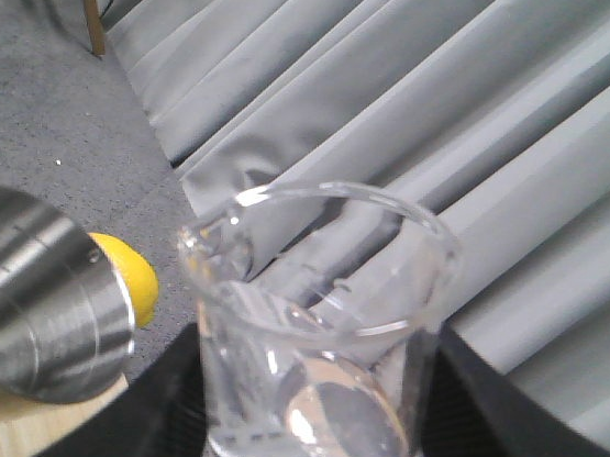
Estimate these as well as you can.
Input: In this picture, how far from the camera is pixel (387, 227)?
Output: Its depth is about 11.4 centimetres.
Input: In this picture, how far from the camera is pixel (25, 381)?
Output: Its depth is about 11.8 centimetres.
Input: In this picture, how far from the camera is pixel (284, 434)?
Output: Its depth is about 6.8 centimetres.
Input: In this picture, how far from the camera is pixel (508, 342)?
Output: Its depth is about 51.2 centimetres.
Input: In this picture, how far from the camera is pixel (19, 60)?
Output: Its depth is about 64.0 centimetres.
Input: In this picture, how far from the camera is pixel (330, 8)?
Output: Its depth is about 72.6 centimetres.
